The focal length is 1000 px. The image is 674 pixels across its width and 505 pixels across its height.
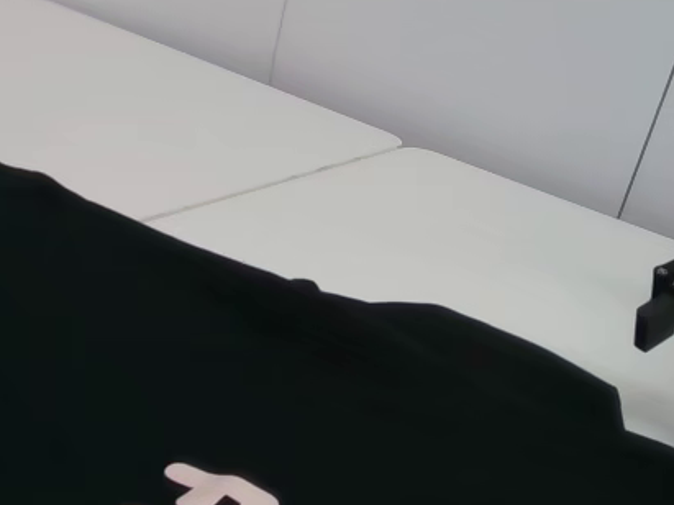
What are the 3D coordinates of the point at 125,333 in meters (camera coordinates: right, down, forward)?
(-0.093, 0.036, 0.448)

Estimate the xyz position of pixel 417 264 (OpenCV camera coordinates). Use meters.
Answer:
(0.051, 0.008, 0.627)

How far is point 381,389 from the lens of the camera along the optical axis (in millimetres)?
449

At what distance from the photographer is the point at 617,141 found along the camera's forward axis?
2.702 feet

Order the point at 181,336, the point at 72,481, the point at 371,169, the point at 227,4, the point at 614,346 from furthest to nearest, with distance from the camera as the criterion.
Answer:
the point at 227,4
the point at 371,169
the point at 614,346
the point at 181,336
the point at 72,481

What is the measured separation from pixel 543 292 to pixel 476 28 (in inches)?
12.33

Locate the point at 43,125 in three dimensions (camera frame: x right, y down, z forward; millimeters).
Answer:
(-200, -86, 704)

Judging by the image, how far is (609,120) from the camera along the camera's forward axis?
2.699 feet

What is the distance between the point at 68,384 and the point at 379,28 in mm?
574

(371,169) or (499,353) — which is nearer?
(499,353)

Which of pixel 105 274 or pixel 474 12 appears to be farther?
pixel 474 12

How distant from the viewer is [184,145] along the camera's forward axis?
73.9cm

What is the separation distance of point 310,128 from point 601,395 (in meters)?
0.443

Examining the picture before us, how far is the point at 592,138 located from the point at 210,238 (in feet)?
1.270

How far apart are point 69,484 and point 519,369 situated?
23.5 centimetres

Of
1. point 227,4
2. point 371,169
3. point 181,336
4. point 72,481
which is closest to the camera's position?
point 72,481

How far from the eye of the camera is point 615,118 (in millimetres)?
820

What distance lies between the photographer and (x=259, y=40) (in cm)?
95.7

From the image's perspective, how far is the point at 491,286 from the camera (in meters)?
0.620

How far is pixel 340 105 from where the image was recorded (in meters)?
0.934

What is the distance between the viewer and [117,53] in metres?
0.938

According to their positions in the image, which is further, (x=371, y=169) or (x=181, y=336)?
(x=371, y=169)

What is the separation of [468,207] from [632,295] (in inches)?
6.01
